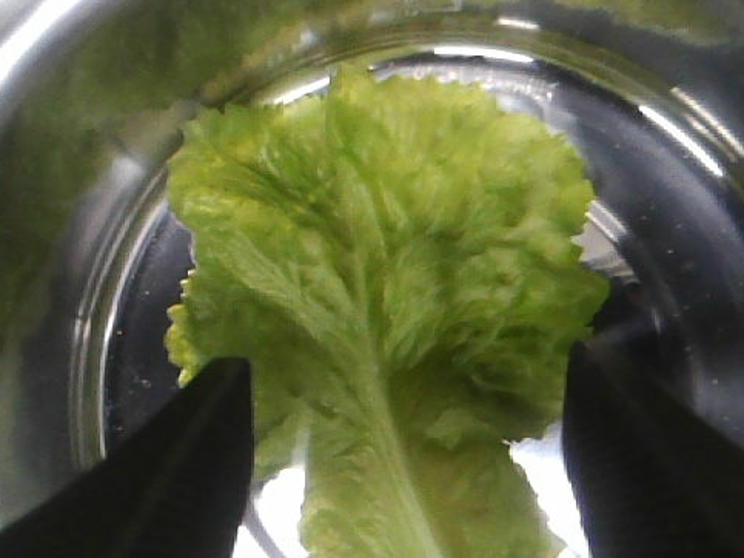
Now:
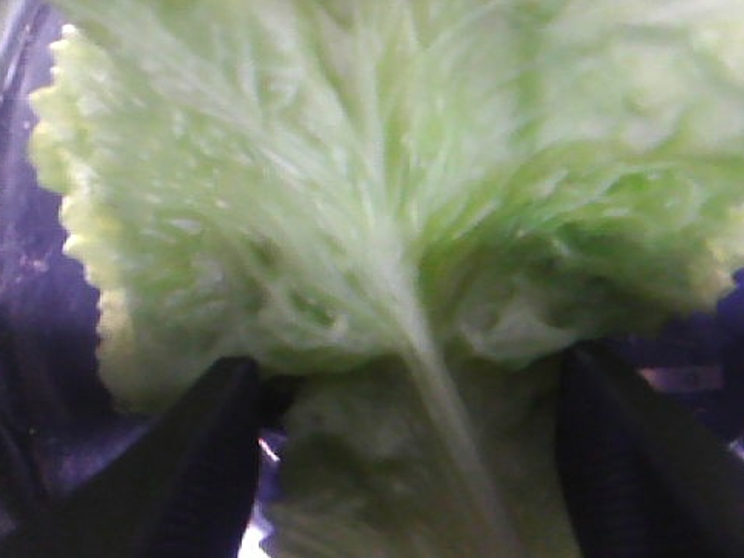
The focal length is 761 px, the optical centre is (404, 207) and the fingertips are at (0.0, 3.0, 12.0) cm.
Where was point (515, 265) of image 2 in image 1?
[450, 392]
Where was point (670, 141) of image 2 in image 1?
[521, 296]
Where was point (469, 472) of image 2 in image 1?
[412, 512]
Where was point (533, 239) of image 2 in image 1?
[460, 375]
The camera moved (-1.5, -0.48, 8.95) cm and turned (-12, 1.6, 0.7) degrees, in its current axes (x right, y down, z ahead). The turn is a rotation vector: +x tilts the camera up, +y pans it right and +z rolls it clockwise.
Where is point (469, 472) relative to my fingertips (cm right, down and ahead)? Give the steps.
Match in image 1: (412, 512)
Lens distortion: small
With the camera's turn undone = (412, 512) rotated by (12, -1.6, -0.7) degrees = (393, 339)
Parallax in y = 339 - 472 = -133 px
Pixels from centre = 339 - 207 = 132 px
Depth = (focal length * move down - pixels from centre * move ahead) / parallax = (761 * (-0.48) - 132 * 8.95) / (-133) = (-365.28 - 1181.4) / (-133) = -1546.68 / (-133) = 11.6 cm
Right of the camera = (x - centre x) * depth / focal length = (469 - 404) * 11.6 / 761 = 1.0 cm
Down from the camera = (y - centre y) * depth / focal length = (472 - 207) * 11.6 / 761 = 4.0 cm
Offset = (right, down, depth) - fingertips = (1.0, 4.0, 11.6) - (0.0, 3.0, 12.0) = (1.0, 1.0, -0.4) cm
Between the fingers? yes
